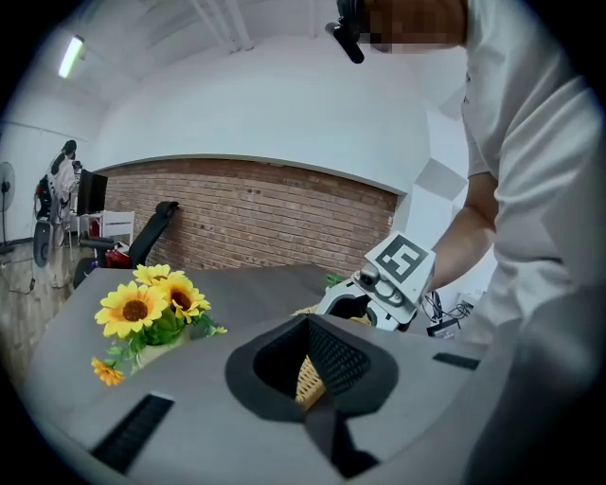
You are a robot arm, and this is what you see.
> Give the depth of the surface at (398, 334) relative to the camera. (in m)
0.062 m.
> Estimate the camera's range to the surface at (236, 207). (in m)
1.063 m.
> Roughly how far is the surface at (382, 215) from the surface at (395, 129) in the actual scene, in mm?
692 mm.
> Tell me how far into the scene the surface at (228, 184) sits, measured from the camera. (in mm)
1038 mm.
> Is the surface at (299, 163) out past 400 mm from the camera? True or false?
True.
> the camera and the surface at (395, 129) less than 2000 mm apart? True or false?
True.
